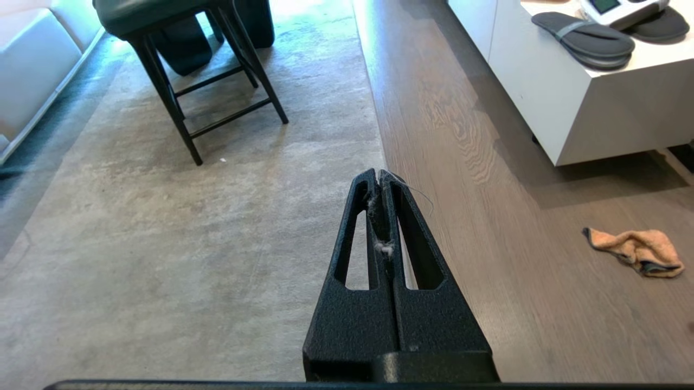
Tell me how far into the scene the cloth sits, measured from the camera. I need it in m. Round it. Return JSON. Answer: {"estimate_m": 0.9}
Locate a rug and estimate the distance from the camera (m). Return JSON. Answer: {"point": [190, 216], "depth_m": 1.3}
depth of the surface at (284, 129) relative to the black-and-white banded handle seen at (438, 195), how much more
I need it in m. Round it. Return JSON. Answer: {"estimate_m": null}
